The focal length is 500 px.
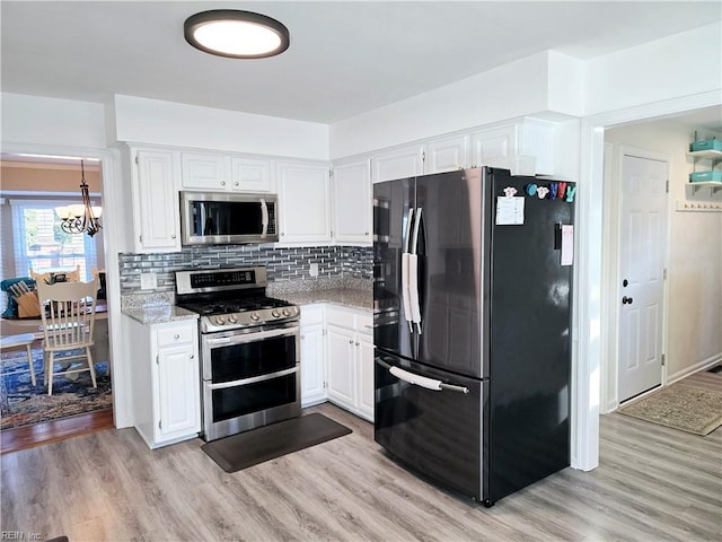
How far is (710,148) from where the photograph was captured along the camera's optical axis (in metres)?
4.39

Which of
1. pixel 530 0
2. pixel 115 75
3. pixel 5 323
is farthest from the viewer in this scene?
pixel 5 323

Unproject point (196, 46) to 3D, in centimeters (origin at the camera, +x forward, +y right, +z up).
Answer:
(233, -77, 105)

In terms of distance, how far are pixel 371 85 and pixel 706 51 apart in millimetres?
1797

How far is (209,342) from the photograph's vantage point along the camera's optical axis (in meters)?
3.43

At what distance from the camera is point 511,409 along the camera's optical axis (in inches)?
104

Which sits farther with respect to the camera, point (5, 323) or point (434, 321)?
point (5, 323)

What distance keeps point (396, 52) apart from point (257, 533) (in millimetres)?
2545

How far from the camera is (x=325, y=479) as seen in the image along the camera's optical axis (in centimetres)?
295

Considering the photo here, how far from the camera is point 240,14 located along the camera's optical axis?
6.86 feet

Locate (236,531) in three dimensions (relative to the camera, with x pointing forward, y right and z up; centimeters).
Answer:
(245, -62, -129)

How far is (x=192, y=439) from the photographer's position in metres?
3.52

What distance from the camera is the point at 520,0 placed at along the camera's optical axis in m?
2.04

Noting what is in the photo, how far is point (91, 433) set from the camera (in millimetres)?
3652

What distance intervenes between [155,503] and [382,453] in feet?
4.57

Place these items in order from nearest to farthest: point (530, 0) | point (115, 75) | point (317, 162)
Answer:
point (530, 0)
point (115, 75)
point (317, 162)

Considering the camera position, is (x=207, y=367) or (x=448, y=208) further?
(x=207, y=367)

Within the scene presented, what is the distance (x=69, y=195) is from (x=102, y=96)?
5.19 meters

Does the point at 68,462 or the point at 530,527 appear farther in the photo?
the point at 68,462

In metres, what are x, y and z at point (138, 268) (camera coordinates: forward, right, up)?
(3.79, -1.71, 0.02)

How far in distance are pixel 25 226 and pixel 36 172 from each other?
3.43 ft

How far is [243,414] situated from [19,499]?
137 centimetres

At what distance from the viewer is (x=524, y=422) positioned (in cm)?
270
